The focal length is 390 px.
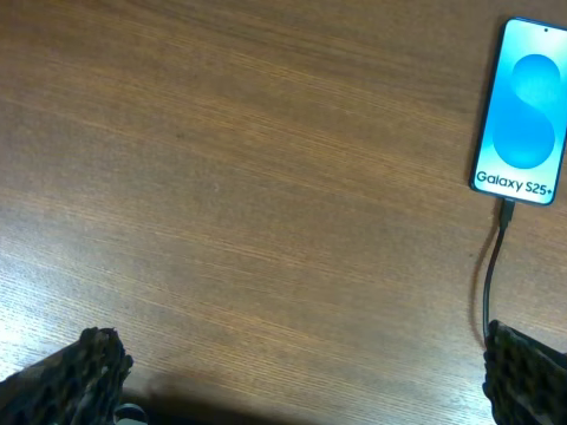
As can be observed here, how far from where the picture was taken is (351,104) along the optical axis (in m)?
0.331

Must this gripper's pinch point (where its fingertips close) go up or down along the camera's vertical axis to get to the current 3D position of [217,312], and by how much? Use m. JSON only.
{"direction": "down", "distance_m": 0.051}

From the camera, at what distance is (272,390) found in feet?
1.082

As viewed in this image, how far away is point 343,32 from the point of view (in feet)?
1.088

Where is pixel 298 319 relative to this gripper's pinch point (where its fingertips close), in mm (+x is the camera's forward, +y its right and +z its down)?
(235, 8, 58)

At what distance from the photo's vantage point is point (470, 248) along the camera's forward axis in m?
0.328

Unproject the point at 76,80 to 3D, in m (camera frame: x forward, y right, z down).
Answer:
(0.334, -0.175, -0.111)

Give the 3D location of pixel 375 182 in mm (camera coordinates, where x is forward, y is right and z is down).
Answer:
(330, 80, -26)

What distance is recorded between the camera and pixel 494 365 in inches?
3.60

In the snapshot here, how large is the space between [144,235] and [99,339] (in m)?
0.255

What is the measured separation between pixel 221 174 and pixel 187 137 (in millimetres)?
43

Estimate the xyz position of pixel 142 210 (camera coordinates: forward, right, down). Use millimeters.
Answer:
(333, -119, -2)

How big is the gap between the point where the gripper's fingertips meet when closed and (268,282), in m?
0.238

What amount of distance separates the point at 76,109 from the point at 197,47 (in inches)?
4.53

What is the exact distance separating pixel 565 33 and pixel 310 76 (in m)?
0.229

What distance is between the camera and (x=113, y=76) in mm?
334

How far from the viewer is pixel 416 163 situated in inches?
12.97

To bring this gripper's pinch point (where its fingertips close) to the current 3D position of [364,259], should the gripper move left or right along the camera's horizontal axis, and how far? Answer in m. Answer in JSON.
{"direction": "right", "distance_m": 0.065}

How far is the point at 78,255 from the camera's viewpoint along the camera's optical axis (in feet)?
1.092

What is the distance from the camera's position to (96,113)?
0.334m

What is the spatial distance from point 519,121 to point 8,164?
1.437ft

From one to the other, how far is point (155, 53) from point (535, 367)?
34.8cm
